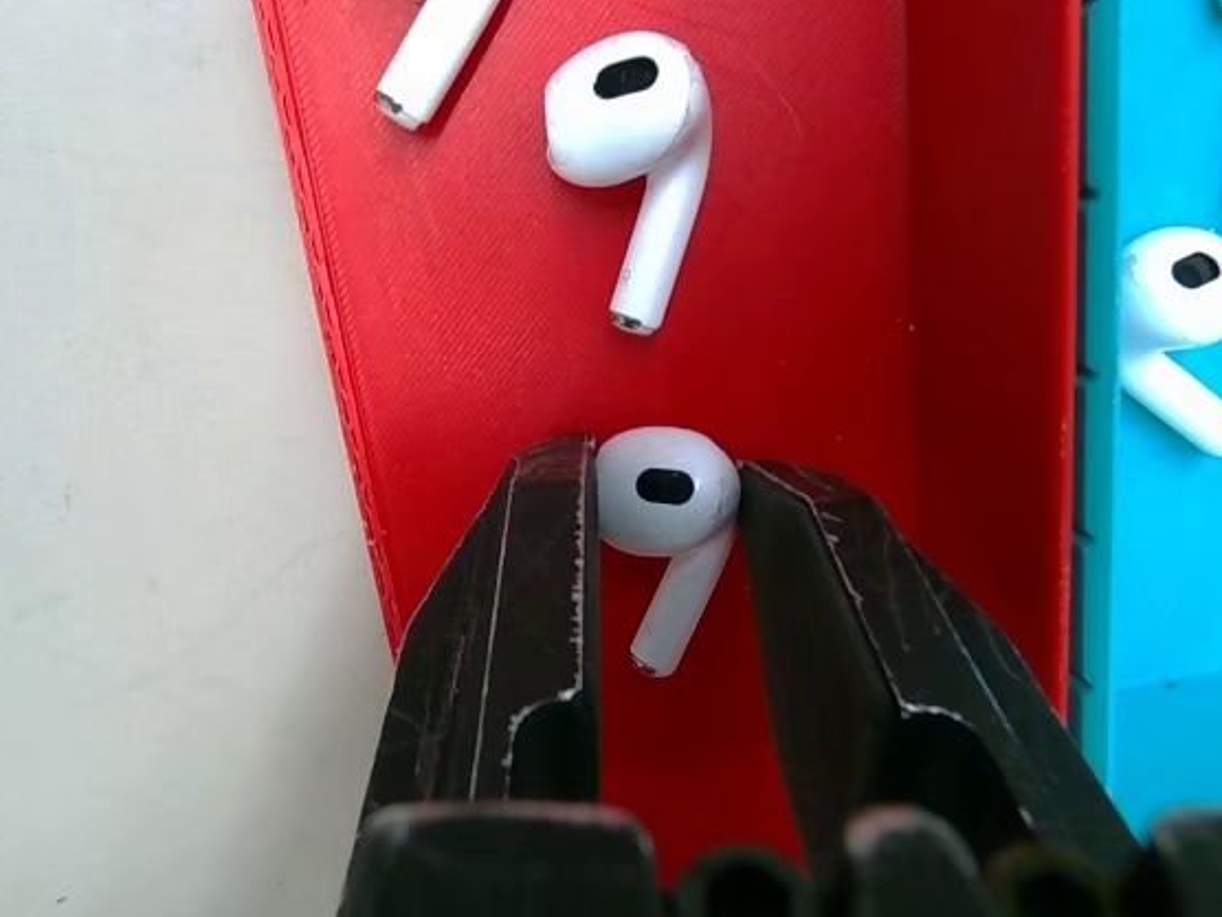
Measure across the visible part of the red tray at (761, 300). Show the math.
Actual size ≈ 7.8 cm
Edges: (319, 300), (1073, 300)
Apparent size = 1073 − 319 = 754 px
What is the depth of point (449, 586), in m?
0.069
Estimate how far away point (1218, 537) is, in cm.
11.8
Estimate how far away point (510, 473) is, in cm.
8.8
